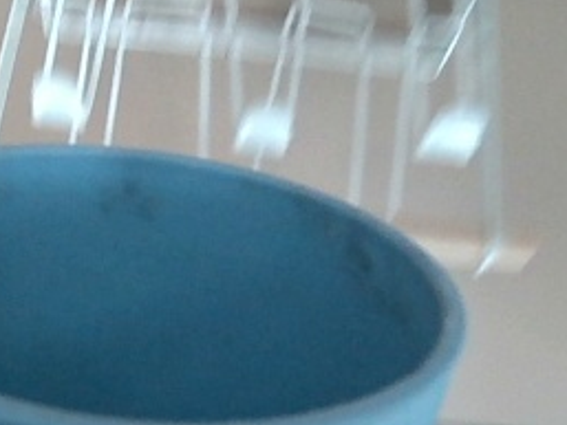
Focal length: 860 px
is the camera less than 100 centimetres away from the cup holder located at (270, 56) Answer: yes
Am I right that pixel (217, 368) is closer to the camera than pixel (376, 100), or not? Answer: yes
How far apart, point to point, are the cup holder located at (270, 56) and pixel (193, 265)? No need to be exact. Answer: 40 centimetres
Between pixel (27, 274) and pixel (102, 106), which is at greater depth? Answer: pixel (102, 106)
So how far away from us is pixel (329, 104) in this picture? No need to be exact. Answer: 56 centimetres
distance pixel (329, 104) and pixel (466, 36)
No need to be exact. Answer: 9 centimetres
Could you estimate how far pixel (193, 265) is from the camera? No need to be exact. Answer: 13 centimetres
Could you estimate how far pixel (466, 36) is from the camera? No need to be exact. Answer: 51 centimetres
